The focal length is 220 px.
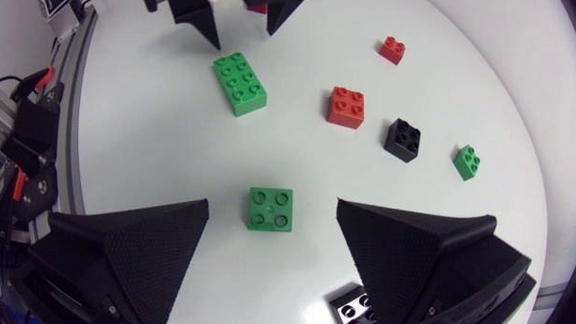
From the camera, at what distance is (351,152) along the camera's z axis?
0.195 metres

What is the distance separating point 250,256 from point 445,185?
21.9 centimetres

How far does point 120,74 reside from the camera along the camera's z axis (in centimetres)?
19.4

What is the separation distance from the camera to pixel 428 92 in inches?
9.63

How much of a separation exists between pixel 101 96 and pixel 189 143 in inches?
6.07

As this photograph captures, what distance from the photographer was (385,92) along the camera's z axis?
22.9 cm

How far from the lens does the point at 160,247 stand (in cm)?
6.4

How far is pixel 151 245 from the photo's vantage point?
0.191 feet

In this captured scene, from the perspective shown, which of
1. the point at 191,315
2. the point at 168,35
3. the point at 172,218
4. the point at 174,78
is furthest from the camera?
the point at 168,35

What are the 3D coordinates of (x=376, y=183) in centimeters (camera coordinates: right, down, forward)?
(8.3, 2.1, 18.8)

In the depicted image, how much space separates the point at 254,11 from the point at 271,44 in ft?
0.280

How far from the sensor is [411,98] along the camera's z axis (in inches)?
9.16

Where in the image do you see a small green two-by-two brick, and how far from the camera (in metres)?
[270,210], 0.149 metres

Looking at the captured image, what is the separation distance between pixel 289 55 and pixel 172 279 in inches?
9.43

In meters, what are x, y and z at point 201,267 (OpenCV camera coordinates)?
(-0.067, 0.084, 0.145)

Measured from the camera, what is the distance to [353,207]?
98mm

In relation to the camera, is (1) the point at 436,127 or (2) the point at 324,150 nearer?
(2) the point at 324,150

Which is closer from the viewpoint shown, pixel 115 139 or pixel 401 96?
pixel 115 139
